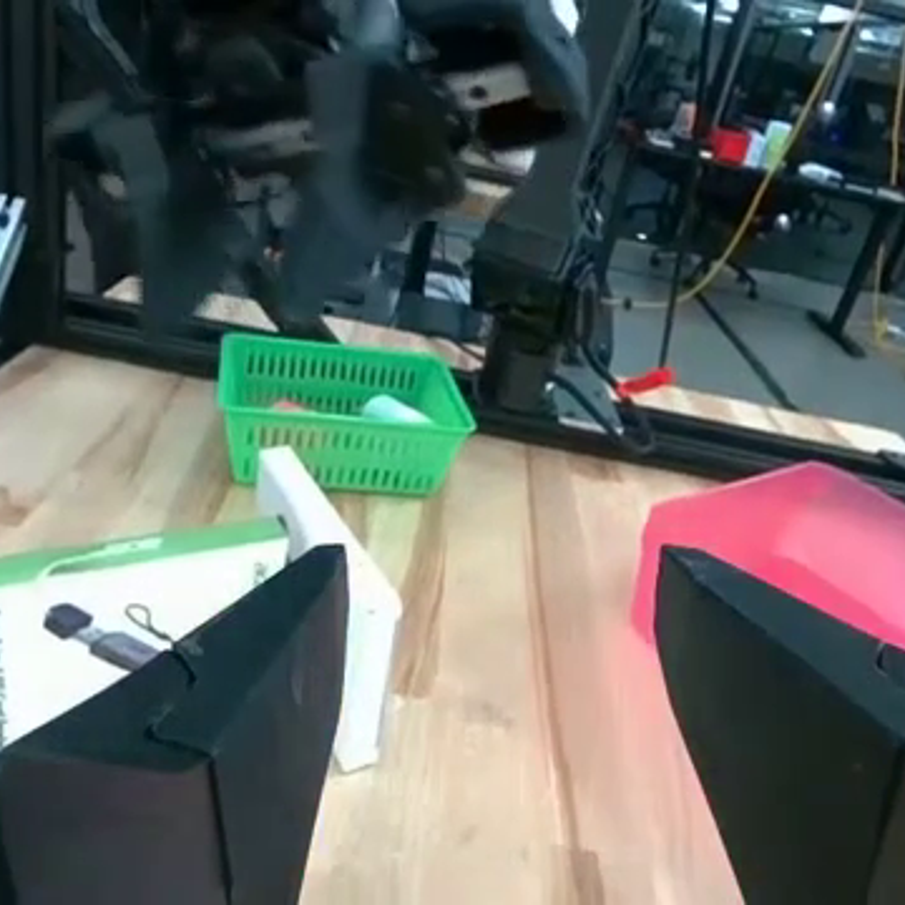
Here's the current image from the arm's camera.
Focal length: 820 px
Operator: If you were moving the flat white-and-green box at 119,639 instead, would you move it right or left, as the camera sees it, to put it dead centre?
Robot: right
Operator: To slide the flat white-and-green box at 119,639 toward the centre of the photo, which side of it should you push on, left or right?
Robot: left
